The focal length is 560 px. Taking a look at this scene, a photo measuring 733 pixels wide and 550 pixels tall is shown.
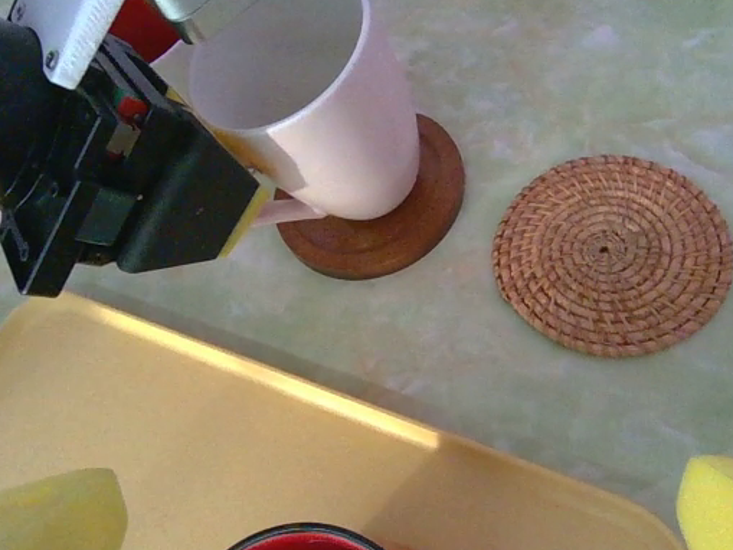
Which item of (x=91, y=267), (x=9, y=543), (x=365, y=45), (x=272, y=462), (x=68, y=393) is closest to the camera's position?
(x=9, y=543)

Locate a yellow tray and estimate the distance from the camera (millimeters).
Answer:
[215,444], 279 millimeters

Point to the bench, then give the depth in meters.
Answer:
(617,41), 0.320 meters

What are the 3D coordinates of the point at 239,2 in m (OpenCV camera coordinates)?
(-0.039, -0.083, 0.172)

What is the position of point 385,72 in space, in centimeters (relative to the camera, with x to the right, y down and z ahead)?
(0.7, -8.0, 22.1)

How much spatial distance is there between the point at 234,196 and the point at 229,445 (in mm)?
132

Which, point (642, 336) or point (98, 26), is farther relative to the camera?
point (642, 336)

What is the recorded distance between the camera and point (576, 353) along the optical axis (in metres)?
0.249

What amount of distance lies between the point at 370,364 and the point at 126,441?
13.5 centimetres

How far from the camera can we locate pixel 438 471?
241 mm

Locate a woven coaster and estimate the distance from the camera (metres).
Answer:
(615, 255), 0.259 metres

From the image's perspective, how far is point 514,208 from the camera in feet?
0.941

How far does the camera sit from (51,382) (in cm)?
32.6

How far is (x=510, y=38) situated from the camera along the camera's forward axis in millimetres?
346

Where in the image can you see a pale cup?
(316, 84)

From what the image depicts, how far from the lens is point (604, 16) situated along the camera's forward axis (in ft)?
1.089

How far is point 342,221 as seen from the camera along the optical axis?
1.012ft

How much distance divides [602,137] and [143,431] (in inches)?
11.31

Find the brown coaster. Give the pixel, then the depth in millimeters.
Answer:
[408,219], 296 millimeters

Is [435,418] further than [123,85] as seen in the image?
Yes

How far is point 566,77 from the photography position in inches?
12.59

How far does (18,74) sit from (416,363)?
0.192m
